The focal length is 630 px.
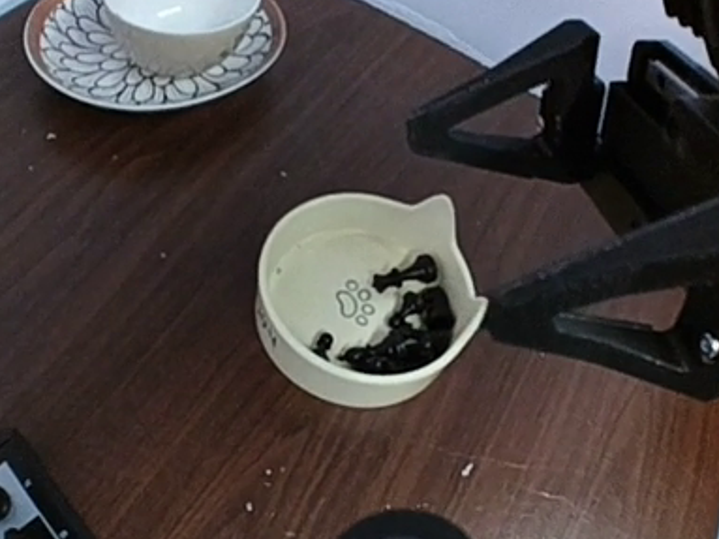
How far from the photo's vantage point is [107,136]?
0.424m

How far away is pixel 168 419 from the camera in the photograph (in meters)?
0.323

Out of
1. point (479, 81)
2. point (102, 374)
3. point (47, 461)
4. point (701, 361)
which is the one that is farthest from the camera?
point (102, 374)

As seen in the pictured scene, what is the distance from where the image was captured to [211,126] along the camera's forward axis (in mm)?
451

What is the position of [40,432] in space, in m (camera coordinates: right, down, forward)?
(-0.171, 0.085, 0.300)

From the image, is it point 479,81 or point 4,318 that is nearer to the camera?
point 479,81

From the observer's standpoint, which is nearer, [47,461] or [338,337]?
[47,461]

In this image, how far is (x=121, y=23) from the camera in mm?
390

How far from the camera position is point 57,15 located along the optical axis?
0.447 m

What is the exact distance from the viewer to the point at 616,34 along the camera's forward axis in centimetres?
54.3

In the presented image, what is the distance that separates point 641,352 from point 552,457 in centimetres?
22.3

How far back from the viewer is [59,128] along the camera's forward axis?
1.373 feet

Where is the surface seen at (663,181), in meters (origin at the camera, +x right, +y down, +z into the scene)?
(0.104, -0.031, 0.198)

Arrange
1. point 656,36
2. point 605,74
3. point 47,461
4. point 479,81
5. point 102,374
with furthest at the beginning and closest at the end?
point 605,74, point 656,36, point 102,374, point 47,461, point 479,81

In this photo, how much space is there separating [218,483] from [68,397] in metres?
0.095

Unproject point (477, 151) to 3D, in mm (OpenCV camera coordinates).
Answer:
(43, -44, 228)

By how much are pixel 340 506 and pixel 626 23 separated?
0.490 metres

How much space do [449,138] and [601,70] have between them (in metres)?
0.435

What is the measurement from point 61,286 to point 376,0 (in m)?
0.476

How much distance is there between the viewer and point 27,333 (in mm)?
329

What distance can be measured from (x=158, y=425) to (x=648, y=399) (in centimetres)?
31.9

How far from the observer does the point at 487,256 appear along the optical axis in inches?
17.33
